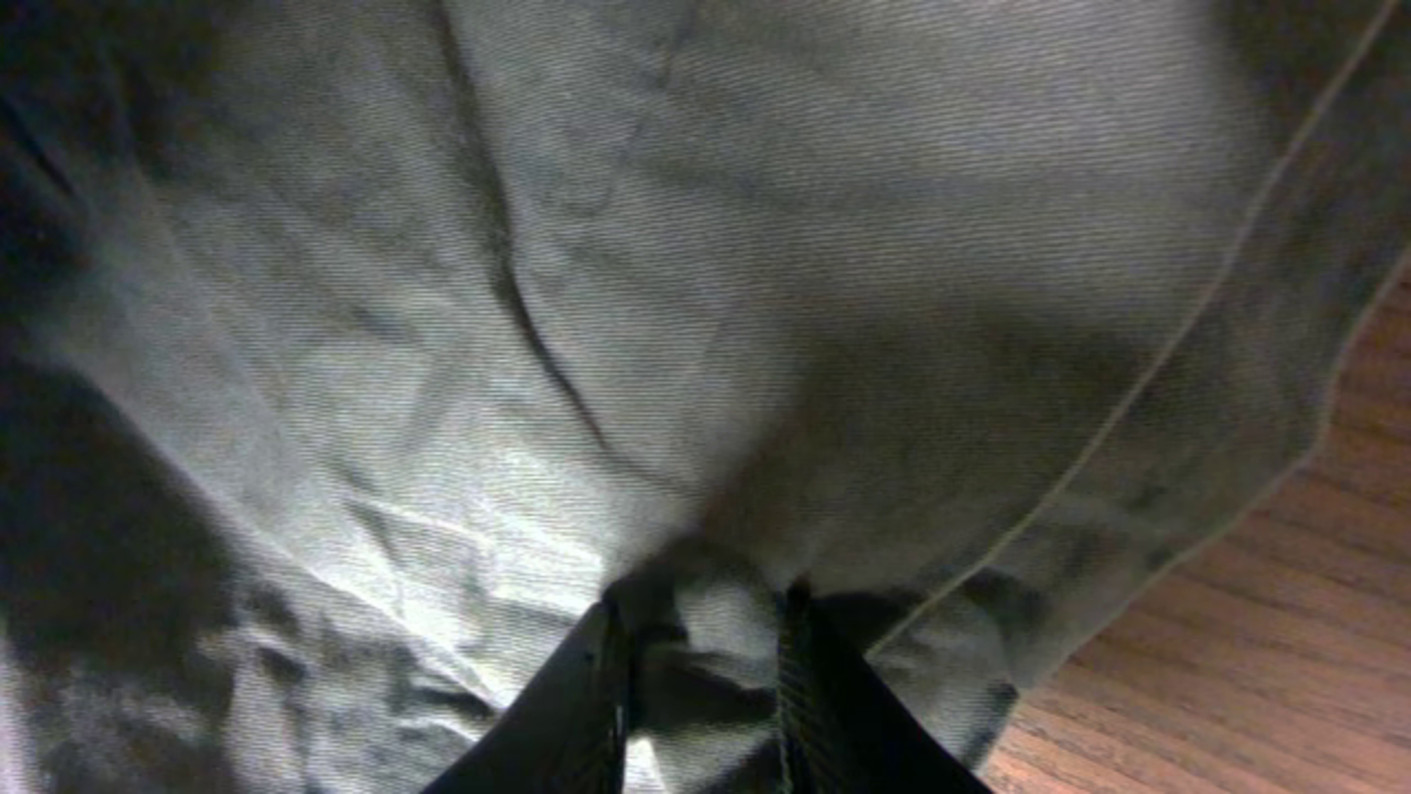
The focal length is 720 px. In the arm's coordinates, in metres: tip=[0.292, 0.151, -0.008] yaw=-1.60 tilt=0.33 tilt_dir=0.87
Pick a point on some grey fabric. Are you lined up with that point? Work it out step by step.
Grey fabric: pixel (532, 294)
Where the gripper would land: (708, 634)
Offset right in the picture ≈ -0.025 m
Offset up in the picture ≈ 0.046 m
Picture right, in the arm's axes = (cos(yaw), sin(yaw)) = (cos(-1.60), sin(-1.60)) = (-0.029, -1.000)
Picture up, in the arm's axes = (-sin(yaw), cos(yaw)) = (1.000, -0.029)
Move = offset right × picture right + offset up × picture up = -0.025 × (-0.029, -1.000) + 0.046 × (1.000, -0.029) = (0.047, 0.024) m
Goal = tip + move = (0.292, 0.151) + (0.047, 0.024) = (0.339, 0.175) m
Length of the move = √(0.047² + 0.024²) = 0.053 m
Lined up (within 0.02 m)? 0.053 ≥ 0.02, so no
